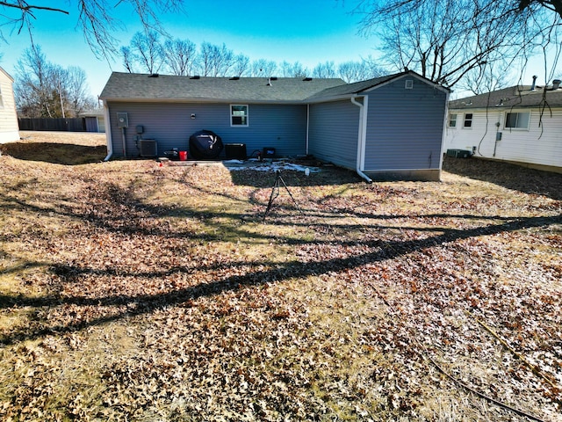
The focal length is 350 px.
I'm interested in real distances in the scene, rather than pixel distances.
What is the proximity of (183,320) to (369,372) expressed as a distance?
1.98 m

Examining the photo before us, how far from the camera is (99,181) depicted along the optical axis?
10.1m

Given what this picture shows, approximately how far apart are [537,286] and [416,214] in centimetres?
368

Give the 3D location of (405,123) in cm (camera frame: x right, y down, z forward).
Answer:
(424, -298, 1200)

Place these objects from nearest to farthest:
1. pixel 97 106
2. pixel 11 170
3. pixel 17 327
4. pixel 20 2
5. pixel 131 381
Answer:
pixel 131 381 < pixel 17 327 < pixel 20 2 < pixel 11 170 < pixel 97 106

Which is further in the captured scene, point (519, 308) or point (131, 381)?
point (519, 308)

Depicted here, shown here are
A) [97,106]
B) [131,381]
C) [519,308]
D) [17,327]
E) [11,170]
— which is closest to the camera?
[131,381]

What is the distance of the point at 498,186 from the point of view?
39.4ft

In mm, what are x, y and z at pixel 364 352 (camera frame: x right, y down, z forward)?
(798, 1342, 3346)

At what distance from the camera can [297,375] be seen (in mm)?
3020

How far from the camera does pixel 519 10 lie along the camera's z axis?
6387 millimetres

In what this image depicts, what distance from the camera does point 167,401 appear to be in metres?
2.72

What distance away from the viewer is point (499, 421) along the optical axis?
259cm

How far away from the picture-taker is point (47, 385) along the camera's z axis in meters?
2.81

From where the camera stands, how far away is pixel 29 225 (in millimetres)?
6078

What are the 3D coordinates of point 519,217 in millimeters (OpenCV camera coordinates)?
(5464, 151, 8055)

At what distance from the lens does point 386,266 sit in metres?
5.28

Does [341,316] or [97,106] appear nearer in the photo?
[341,316]

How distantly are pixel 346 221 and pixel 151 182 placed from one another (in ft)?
20.1

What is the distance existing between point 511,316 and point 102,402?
4.22 meters

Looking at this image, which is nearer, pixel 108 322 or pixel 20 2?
pixel 108 322

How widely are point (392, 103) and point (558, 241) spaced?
682 cm

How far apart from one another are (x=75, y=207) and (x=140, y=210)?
1.29 meters
